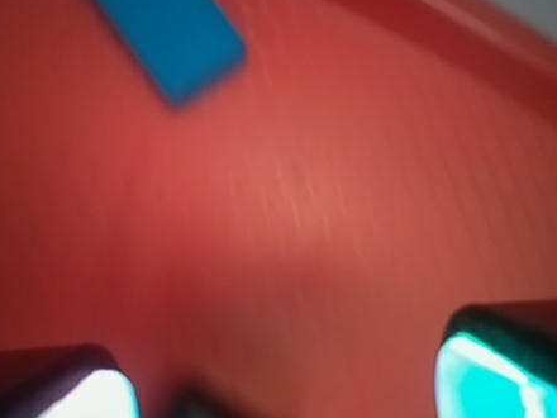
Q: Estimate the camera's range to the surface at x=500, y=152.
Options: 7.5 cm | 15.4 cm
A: 15.4 cm
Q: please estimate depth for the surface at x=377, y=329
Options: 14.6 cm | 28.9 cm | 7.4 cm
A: 14.6 cm
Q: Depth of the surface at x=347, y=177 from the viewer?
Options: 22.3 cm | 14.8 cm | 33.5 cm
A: 14.8 cm
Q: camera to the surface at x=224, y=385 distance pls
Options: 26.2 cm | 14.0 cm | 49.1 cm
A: 14.0 cm
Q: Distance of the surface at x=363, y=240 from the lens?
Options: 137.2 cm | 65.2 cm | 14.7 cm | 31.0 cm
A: 14.7 cm
